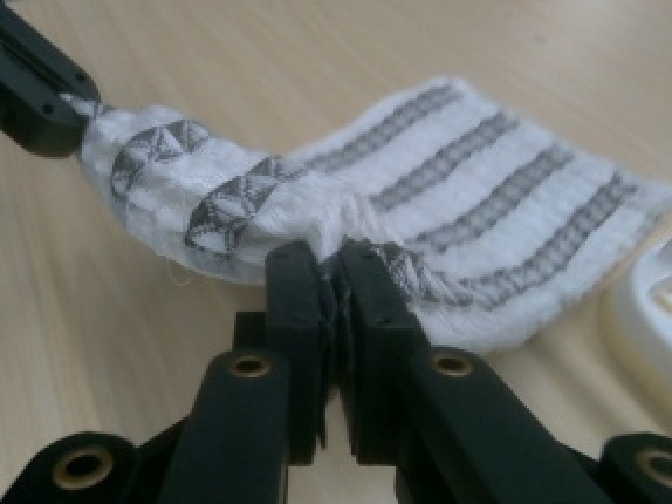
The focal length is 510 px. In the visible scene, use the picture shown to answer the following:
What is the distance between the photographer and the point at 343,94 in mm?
296

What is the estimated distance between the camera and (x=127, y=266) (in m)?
0.204

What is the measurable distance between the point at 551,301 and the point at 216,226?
16.0cm

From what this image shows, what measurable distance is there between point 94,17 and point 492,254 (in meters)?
0.285

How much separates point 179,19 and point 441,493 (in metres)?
0.340

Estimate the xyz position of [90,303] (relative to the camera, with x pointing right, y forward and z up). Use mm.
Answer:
(-97, 191, -20)

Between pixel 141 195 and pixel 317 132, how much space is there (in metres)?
0.163

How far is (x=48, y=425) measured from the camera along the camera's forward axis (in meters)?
0.161

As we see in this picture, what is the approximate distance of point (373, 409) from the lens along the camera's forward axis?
77 millimetres

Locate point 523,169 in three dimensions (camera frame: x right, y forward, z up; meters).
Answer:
(0.095, 0.276, 0.042)

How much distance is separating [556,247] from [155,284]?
0.585 ft

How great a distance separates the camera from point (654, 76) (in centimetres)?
35.3

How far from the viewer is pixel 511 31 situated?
367 millimetres

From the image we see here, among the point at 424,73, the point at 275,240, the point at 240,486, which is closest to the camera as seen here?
the point at 240,486

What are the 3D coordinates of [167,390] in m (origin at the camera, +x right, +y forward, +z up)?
(-0.060, 0.175, -0.049)

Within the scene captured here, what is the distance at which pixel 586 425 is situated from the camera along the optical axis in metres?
0.194

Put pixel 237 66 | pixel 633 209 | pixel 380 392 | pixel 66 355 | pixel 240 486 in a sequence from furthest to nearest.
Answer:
1. pixel 237 66
2. pixel 633 209
3. pixel 66 355
4. pixel 380 392
5. pixel 240 486

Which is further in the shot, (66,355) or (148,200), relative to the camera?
(66,355)

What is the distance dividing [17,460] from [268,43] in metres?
0.269

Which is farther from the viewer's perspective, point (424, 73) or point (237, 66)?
point (424, 73)

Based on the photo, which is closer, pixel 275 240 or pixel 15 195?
pixel 275 240

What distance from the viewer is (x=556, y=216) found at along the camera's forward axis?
25.7 cm

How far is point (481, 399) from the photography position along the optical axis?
0.063 m
